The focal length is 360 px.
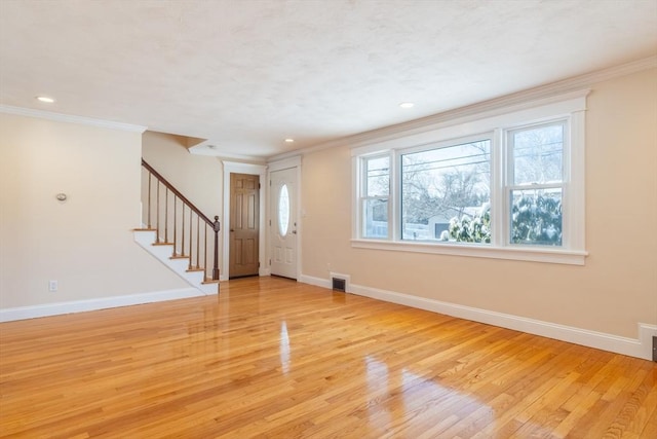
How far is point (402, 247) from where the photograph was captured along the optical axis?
15.8ft

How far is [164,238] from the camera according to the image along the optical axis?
232 inches

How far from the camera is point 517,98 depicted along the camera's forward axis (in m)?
3.63

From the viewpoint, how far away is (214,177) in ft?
22.0

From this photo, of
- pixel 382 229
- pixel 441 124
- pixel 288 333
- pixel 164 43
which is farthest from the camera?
pixel 382 229

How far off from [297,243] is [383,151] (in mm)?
2496

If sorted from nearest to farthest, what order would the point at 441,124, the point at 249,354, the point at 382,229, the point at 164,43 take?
the point at 164,43 → the point at 249,354 → the point at 441,124 → the point at 382,229

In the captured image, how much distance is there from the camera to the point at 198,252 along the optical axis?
6.20 meters

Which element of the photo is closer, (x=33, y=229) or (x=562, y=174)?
(x=562, y=174)

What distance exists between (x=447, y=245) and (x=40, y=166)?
4.94 metres

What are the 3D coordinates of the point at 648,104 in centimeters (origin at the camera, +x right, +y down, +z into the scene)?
(260, -93, 290)

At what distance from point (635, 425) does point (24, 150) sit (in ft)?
19.7

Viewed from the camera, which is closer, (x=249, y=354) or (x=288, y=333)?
(x=249, y=354)

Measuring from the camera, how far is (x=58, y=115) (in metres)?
4.28

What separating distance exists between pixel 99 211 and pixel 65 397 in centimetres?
292

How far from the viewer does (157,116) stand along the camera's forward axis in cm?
441

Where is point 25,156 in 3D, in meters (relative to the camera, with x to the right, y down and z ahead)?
(-3.53, -0.73, 4.15)

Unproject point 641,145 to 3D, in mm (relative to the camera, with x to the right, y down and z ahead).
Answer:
(2568, -607, 2932)

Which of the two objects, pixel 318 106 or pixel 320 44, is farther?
pixel 318 106

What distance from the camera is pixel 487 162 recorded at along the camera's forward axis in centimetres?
403

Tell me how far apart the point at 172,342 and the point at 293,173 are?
13.3 feet

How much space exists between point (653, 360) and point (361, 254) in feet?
11.0

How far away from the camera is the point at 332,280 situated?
19.4ft
